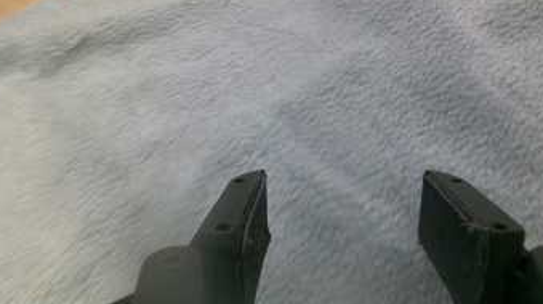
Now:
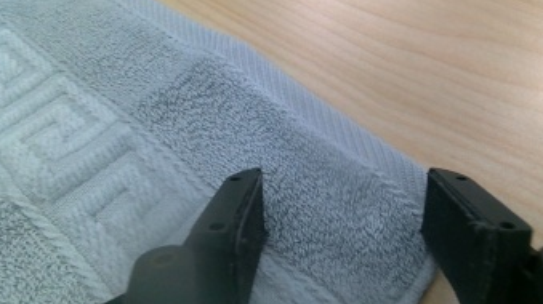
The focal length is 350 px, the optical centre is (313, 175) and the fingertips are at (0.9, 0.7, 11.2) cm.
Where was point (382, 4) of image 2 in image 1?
out of view
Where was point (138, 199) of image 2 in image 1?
[306, 77]
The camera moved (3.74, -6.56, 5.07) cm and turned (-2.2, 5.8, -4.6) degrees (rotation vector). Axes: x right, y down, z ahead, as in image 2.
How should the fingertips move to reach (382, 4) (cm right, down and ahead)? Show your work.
Match in image 1: out of view, so can't triangulate
Depth ≈ 16.6 cm
Right of the camera = (x − centre x) × depth ÷ focal length = (382 − 313) × 16.6 ÷ 350 = 3.3 cm
Down from the camera = (y − centre y) × depth ÷ focal length = (4 − 175) × 16.6 ÷ 350 = -8.1 cm
Offset = (right, down, depth) − fingertips = (3.3, -8.1, 16.6) − (0.9, 0.7, 11.2) = (2.4, -8.8, 5.4) cm
Would closing now pinch that exact spot? no
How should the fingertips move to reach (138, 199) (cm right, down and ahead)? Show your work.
Match in image 1: (306, 77)
Lens distortion: small
With the camera's turn undone = (306, 77) rotated by (2.2, -5.8, 4.6) degrees = (279, 60)
Parallax in x = 279 − 138 = 141 px
Pixels from centre = 279 − 313 = -34 px
Depth = (focal length × move right − pixels from centre × move ahead) ÷ parallax = (350 × 3.74 − (-34) × 5.07) ÷ 141 = (1309 − (-172.38)) ÷ 141 = 1481.38 ÷ 141 = 10.5 cm
Right of the camera = (x − centre x) × depth ÷ focal length = (138 − 313) × 10.5 ÷ 350 = -5.2 cm
Down from the camera = (y − centre y) × depth ÷ focal length = (199 − 175) × 10.5 ÷ 350 = 0.7 cm
Offset = (right, down, depth) − fingertips = (-5.2, 0.7, 10.5) − (0.9, 0.7, 11.2) = (-6.1, 0.0, -0.7) cm
Would closing now pinch that exact spot? no
